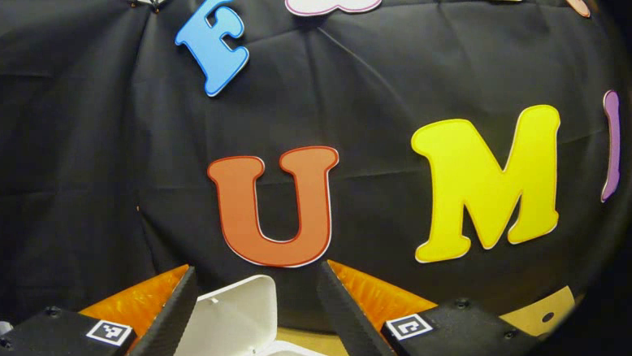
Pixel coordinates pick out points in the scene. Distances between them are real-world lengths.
### How much distance lies between point x=382, y=201 and point x=112, y=144, point to point?
My estimate is 0.72 m.

### What distance separates point x=345, y=78 from point x=248, y=7?
roughly 0.36 m

### Looking at this photo, what's the depth of point x=345, y=78?
Depth: 0.50 m.

### How far does point x=475, y=177 sit from point x=75, y=254?
It comes to 0.97 m.

### How far back from the lens is point x=227, y=26?
Roughly 0.54 m.

